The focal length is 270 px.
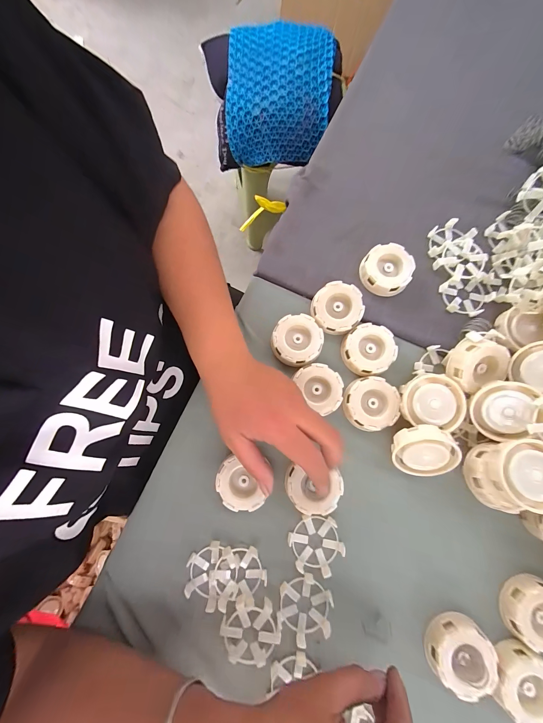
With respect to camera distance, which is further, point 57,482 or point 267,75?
point 267,75

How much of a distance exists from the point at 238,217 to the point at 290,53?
526mm

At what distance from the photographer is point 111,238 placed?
20.8 centimetres

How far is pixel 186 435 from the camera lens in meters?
0.327

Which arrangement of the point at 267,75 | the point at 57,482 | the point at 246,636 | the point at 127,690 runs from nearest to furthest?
the point at 57,482, the point at 127,690, the point at 246,636, the point at 267,75

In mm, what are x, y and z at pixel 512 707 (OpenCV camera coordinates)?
(226, 325, 253)

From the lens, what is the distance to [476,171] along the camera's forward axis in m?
0.404

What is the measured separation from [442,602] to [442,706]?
0.170m

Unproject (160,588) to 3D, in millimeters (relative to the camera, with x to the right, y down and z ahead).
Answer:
(-122, 249, 295)

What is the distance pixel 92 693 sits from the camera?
226mm

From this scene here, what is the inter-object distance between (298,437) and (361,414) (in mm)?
110

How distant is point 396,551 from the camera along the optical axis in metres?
0.307

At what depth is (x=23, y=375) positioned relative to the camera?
0.180 meters

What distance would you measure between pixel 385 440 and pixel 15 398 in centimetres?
34.3

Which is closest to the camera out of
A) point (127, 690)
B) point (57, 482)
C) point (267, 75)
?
point (57, 482)

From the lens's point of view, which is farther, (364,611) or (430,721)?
(430,721)

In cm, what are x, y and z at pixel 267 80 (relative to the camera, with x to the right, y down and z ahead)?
(-0.8, -64.0, 61.3)

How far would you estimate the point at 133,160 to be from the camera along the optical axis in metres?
0.216

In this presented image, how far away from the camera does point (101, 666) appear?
244 millimetres

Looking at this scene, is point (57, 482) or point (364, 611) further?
point (364, 611)

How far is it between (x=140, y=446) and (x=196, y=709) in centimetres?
22.6

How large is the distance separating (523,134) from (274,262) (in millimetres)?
374

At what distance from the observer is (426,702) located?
0.330 meters
